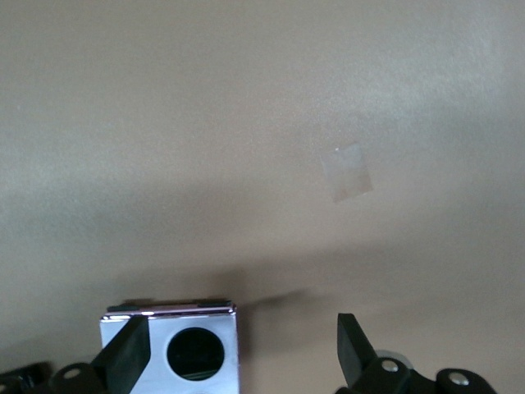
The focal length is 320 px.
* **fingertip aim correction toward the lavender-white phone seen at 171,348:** Left 4.1 cm; down 2.0 cm.
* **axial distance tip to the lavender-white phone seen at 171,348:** 0.9 cm.
